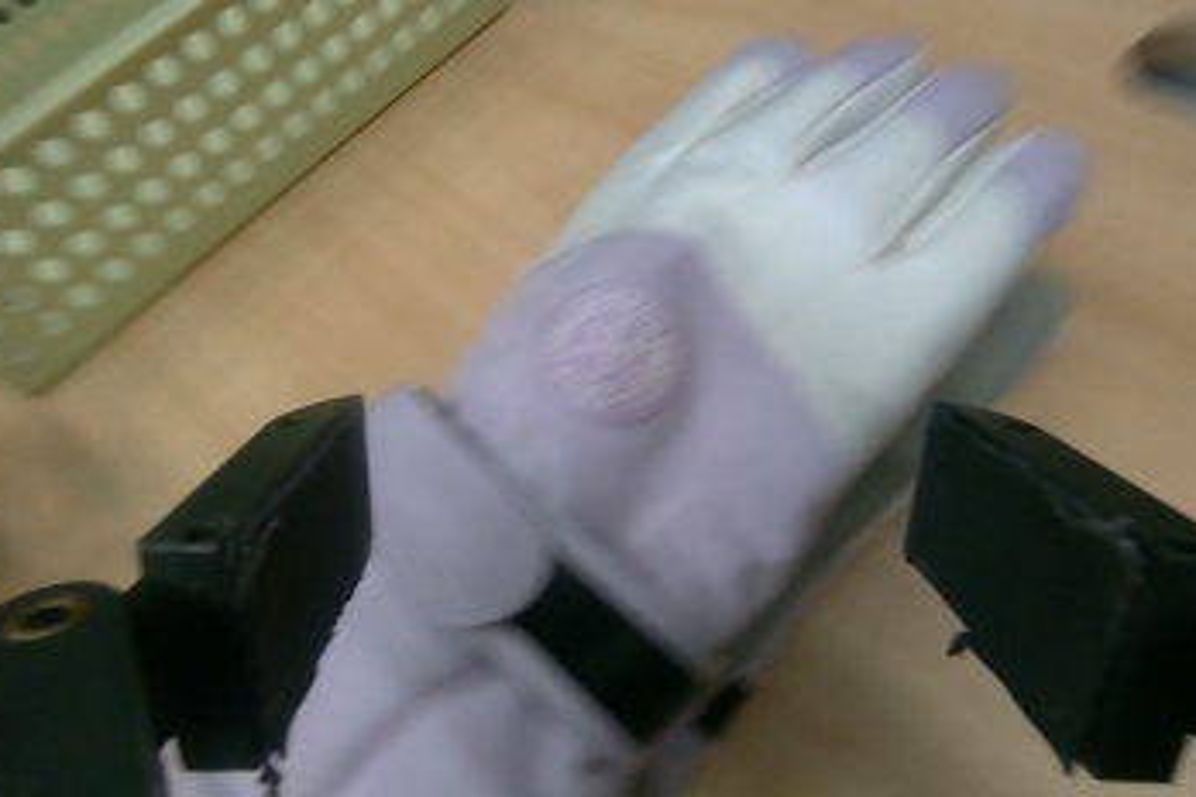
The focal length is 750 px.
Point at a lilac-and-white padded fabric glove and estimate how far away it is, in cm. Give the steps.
Pixel: (771, 283)
Opposite edges: (482, 339), (799, 557)
Size in pixels = √((799 - 482)² + (557 - 339)²) = 385 px
Actual size ≈ 8.4 cm
Depth = focal length · actual size / size in pixels = 750 · 8.4 / 385 = 16.4 cm
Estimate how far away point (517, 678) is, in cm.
12.6
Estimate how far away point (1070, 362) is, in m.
0.21
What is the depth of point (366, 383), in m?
0.26
